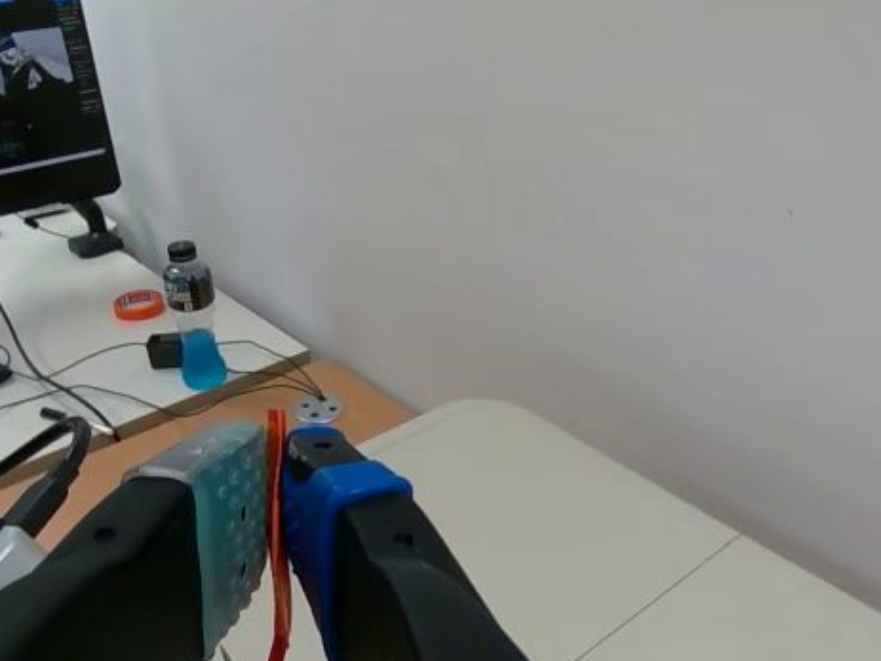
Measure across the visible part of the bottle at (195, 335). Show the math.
Real size ~ 23.1 cm
Edges: (182, 243), (204, 389)
Size in pixels = sqrt((204 - 182)**2 + (389 - 243)**2) = 148 px
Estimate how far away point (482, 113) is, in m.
0.766
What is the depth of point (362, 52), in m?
0.869
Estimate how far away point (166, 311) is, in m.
1.392
